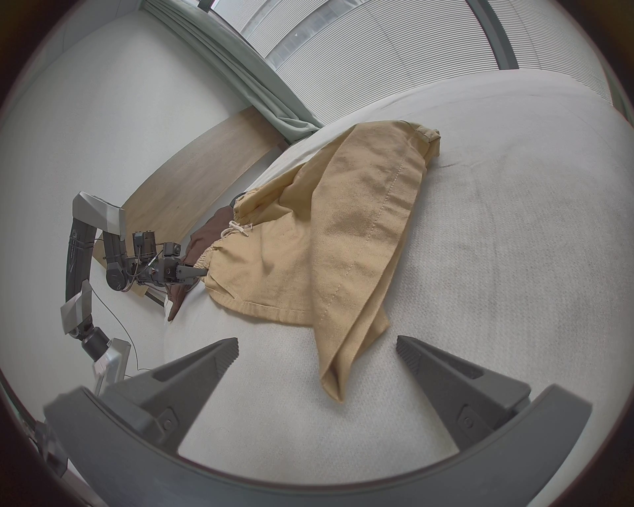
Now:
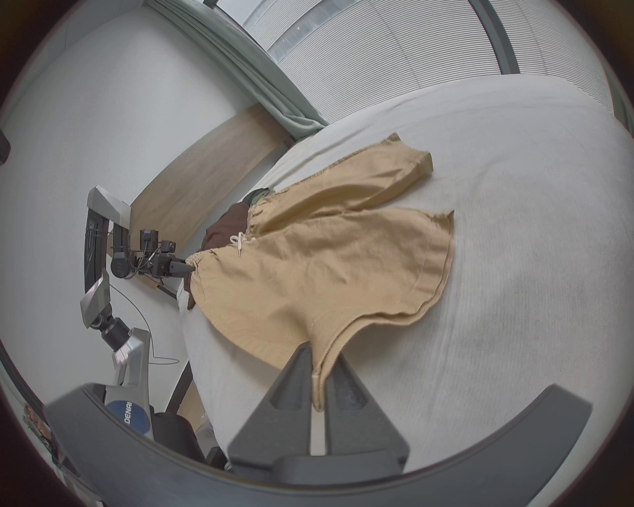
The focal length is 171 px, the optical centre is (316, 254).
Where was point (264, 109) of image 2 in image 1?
[258, 112]
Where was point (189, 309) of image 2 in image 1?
[170, 320]
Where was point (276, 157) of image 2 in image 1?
[270, 160]
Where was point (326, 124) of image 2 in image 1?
[321, 126]
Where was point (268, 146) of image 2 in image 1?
[261, 149]
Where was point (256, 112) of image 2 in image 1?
[250, 115]
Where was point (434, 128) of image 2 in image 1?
[436, 116]
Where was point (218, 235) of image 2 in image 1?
[201, 241]
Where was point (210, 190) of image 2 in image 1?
[200, 194]
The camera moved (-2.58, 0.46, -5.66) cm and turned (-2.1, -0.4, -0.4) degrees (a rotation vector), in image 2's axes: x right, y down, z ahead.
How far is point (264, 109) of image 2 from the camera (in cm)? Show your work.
Match in image 1: (258, 112)
Lens distortion: too large to triangulate
Depth by eye ≈ 109.4 cm
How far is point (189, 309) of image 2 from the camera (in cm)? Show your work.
Match in image 1: (170, 320)
Lens distortion: too large to triangulate
Depth by eye ≈ 46.7 cm
